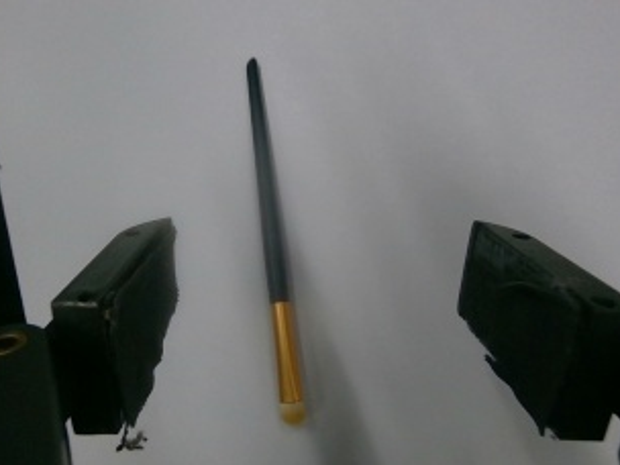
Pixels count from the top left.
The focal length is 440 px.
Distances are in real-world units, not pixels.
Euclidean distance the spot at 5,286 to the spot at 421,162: 7 in
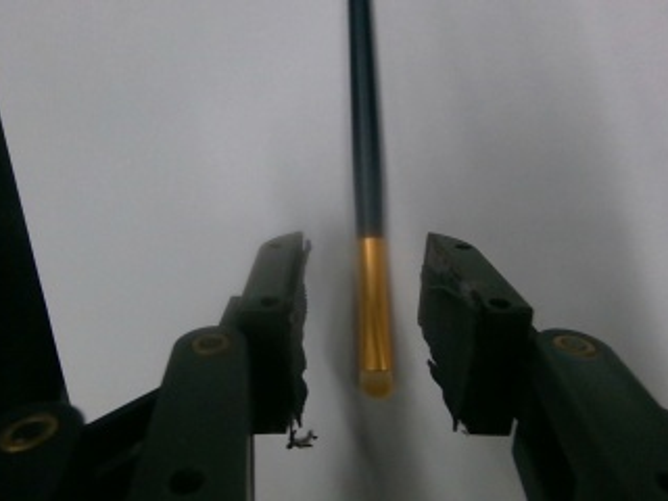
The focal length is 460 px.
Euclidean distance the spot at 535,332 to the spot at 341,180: 3 in
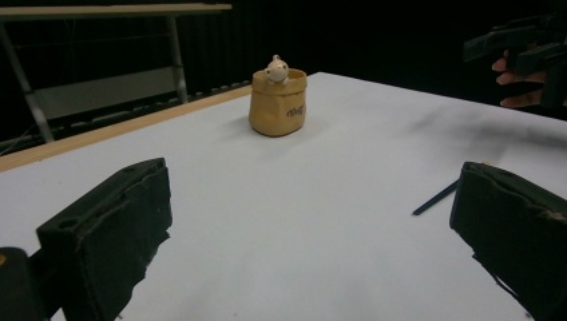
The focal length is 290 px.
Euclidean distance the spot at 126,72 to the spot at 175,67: 16 in
